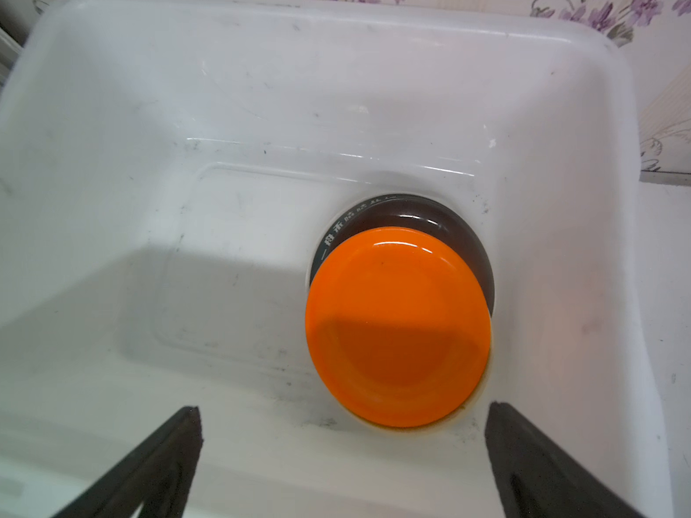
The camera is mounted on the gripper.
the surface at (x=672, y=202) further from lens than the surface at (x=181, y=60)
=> Yes.
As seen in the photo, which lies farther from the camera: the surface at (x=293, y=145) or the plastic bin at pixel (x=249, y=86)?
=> In terms of distance to the camera, between the surface at (x=293, y=145) and the plastic bin at pixel (x=249, y=86) the larger belongs to the surface at (x=293, y=145).
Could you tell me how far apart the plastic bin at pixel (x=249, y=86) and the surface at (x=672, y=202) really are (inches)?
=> The distance from the plastic bin at pixel (x=249, y=86) to the surface at (x=672, y=202) is 17.8 inches.
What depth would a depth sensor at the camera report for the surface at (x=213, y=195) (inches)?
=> Along the camera's viewing axis, the surface at (x=213, y=195) is 13.4 inches out.
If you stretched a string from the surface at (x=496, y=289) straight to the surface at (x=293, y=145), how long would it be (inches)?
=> The surface at (x=293, y=145) lies at a distance from the surface at (x=496, y=289) of about 10.3 inches.
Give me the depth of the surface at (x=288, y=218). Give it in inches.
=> From the lens, the surface at (x=288, y=218) is about 12.9 inches away.
